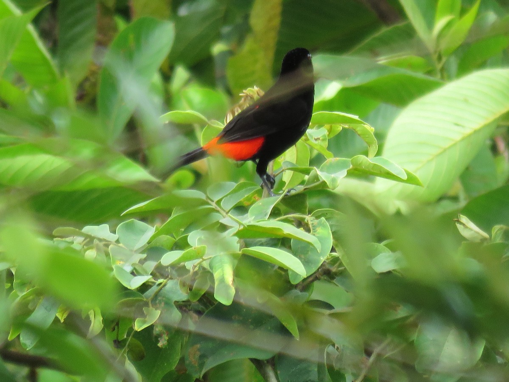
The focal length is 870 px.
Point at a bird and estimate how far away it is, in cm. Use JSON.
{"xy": [267, 121], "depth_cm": 81.3}
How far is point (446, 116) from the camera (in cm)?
58.4
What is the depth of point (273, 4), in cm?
102.2
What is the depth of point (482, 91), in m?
0.604
